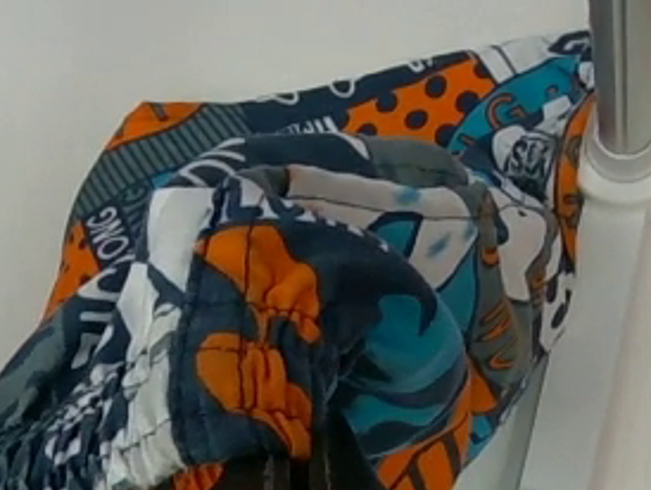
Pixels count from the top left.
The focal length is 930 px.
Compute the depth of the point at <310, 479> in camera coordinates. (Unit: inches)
4.5 in
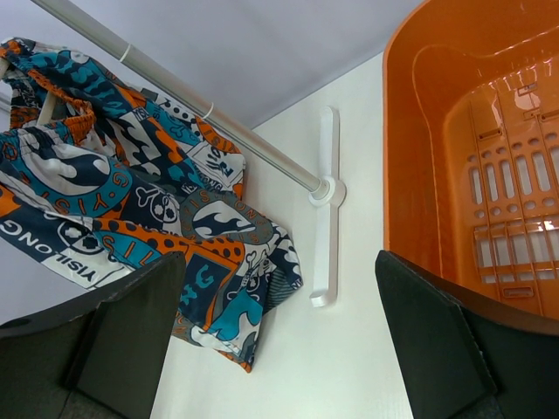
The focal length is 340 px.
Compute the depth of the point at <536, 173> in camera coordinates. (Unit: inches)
14.4 in
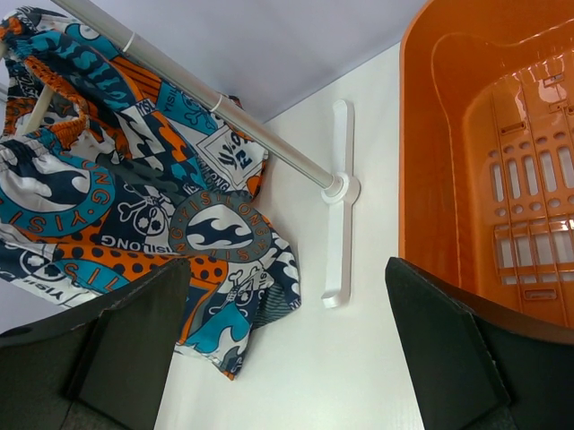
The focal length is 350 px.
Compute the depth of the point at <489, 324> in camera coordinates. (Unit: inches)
3.0 in
